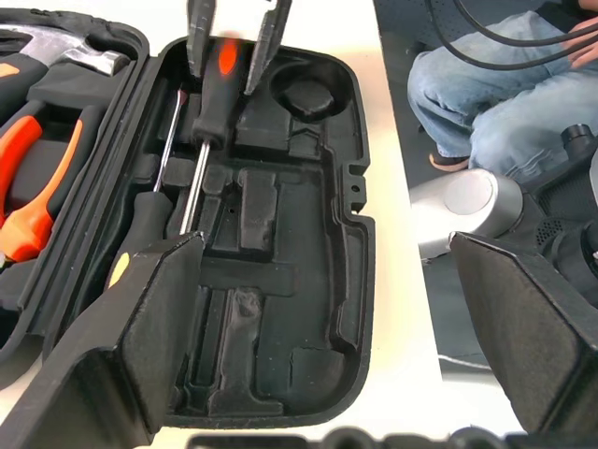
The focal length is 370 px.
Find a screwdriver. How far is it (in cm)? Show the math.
Position in the image: (225, 72)
Edges: (192, 133), (228, 141)
Size in pixels = sqrt((228 - 192)**2 + (141 - 133)**2) = 37 px
Actual size ~ 2.2 cm
Distance = focal length * actual size / size in pixels = 370 * 2.2 / 37 = 22.0 cm
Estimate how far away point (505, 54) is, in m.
0.76
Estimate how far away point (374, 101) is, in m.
0.30
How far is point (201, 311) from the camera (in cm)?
17.8
